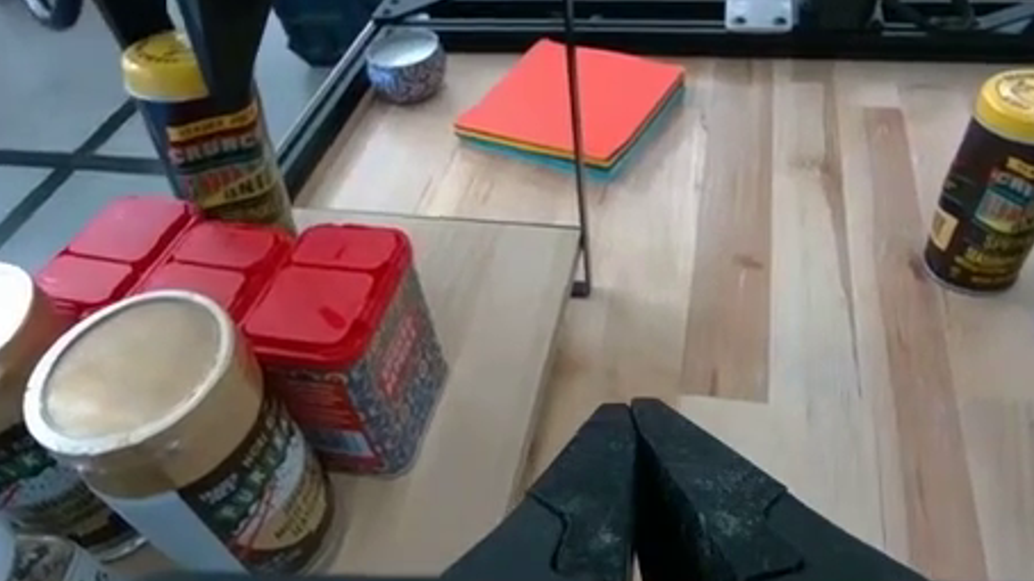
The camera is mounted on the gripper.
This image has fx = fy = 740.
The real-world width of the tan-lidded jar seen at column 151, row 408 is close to 5.5cm.
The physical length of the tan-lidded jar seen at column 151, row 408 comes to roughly 11.2cm.
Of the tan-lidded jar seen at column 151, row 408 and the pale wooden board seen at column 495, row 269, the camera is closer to the tan-lidded jar.
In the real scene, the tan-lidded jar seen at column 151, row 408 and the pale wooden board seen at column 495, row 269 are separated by 20.4cm, point to point.
